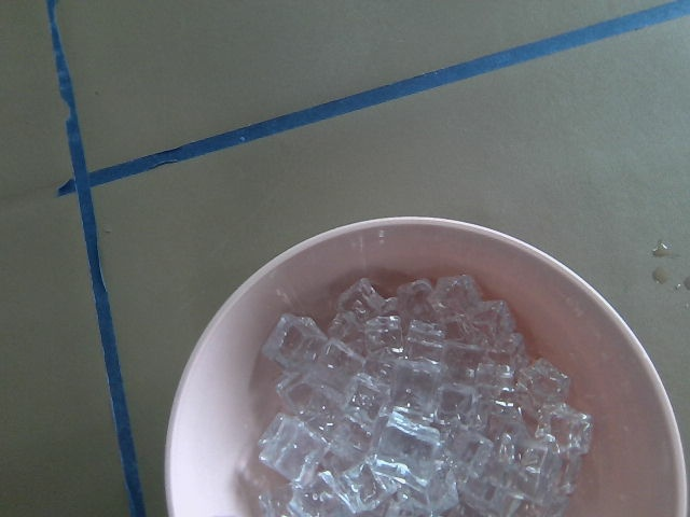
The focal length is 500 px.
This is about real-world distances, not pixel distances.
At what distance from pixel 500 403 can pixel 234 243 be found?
0.18 meters

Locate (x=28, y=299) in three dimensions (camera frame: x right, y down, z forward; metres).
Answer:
(-0.213, 0.029, 0.334)

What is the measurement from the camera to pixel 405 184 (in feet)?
1.01

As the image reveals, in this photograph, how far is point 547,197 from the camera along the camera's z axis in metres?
0.30

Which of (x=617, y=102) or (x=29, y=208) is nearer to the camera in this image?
(x=617, y=102)

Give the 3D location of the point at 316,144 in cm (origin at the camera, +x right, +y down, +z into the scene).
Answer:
(-1.9, -7.1, 31.7)

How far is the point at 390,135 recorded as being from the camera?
0.31m

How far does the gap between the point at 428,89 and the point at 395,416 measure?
0.20 m

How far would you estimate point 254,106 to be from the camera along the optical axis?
0.33 meters

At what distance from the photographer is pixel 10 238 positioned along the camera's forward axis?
0.34m

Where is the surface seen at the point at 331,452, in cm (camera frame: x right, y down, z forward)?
(-0.7, 9.7, 24.7)

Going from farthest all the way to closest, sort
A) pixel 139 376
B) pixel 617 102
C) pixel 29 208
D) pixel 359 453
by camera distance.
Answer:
pixel 29 208
pixel 139 376
pixel 617 102
pixel 359 453

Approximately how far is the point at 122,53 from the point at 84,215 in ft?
0.38

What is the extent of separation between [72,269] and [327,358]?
7.52 inches

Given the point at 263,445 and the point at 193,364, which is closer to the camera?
the point at 193,364

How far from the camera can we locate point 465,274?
0.808 ft

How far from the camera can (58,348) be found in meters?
0.33

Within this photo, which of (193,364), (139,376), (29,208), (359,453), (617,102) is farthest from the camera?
(29,208)

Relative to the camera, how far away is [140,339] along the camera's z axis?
32.1cm

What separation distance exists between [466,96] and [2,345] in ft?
1.13

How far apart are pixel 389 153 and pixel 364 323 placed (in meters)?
0.11

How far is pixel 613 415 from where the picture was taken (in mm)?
219

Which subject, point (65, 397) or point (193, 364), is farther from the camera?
point (65, 397)
